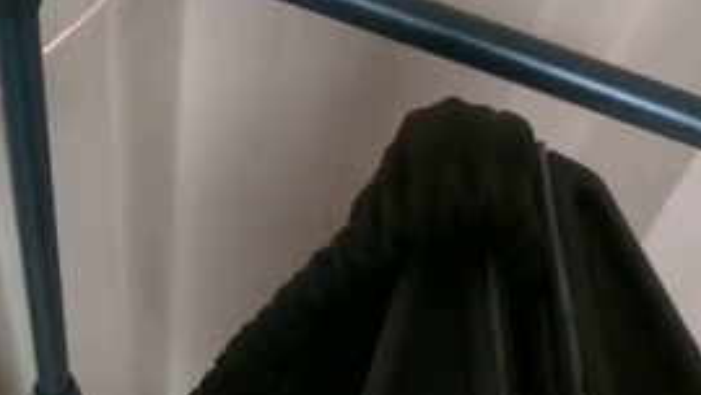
From this vantage point, how far off is the spot at pixel [331, 76], in cm? Reply in plain English. Roughly 70.4 centimeters from the viewpoint.
How do the spot at pixel [271, 29] and the spot at pixel [229, 219] compare, which is closer to the camera? Reply in plain English. It looks like the spot at pixel [271, 29] is nearer.
In this picture, how far from the camera is the spot at pixel [289, 45], in cm? Reply in plain English. The spot at pixel [289, 45] sits about 68.0 centimeters away.
Distance from the spot at pixel [289, 45] to the spot at pixel [331, 76], in cm? Reply in plain English. roughly 4.5 centimeters
Now find how far the spot at pixel [229, 219] is from the spot at pixel [164, 227]. [cm] Reply in plain English. roughly 7.9 centimeters
What's the distance to the spot at pixel [115, 185] from the camera position, in cm? Reply in plain English. 88.0 centimeters.
